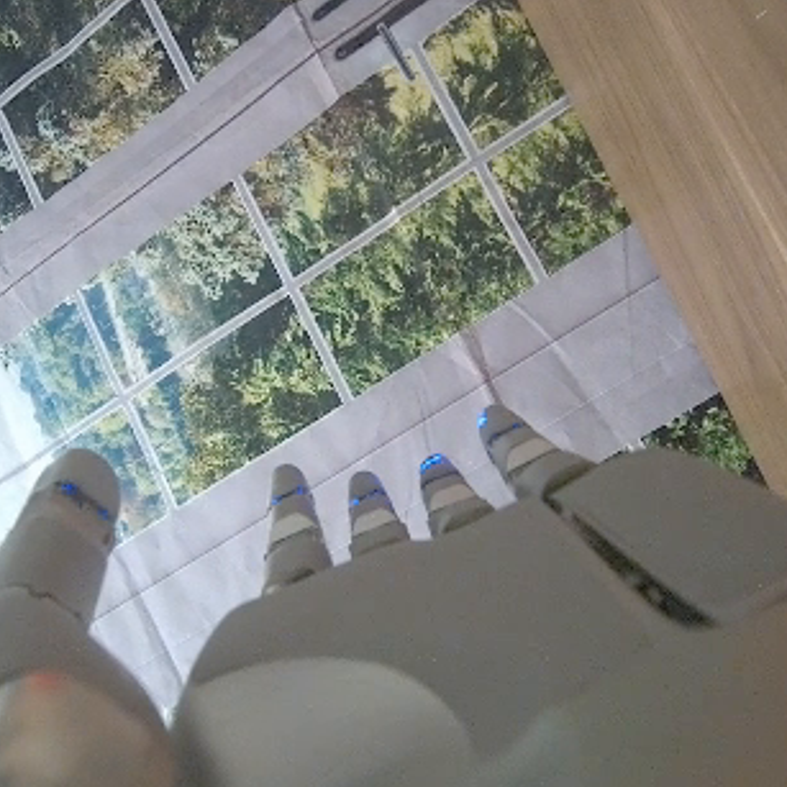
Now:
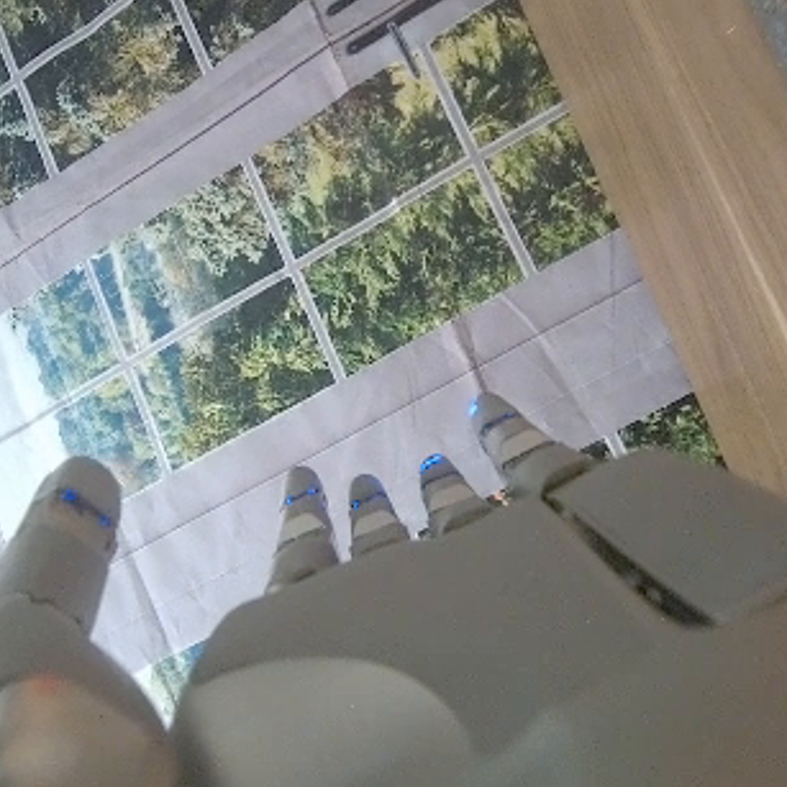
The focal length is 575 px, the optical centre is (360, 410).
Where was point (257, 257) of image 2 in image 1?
[254, 278]
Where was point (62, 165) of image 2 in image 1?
[47, 194]
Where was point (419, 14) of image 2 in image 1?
[409, 13]
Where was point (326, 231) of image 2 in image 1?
[325, 247]
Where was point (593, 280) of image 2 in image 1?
[607, 282]
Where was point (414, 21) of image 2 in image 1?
[404, 21]
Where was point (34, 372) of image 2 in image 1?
[29, 411]
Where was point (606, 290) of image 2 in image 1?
[621, 291]
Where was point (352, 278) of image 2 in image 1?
[354, 293]
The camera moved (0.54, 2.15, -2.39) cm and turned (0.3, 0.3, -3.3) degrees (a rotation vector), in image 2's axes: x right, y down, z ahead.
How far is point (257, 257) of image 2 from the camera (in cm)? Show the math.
Match in image 1: (254, 278)
Lens distortion: small, but non-square pixels can throw off triangulation
Depth ~ 58.4 cm
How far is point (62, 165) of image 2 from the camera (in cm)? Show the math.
Match in image 1: (47, 194)
Lens distortion: small, but non-square pixels can throw off triangulation
Depth ~ 63.4 cm
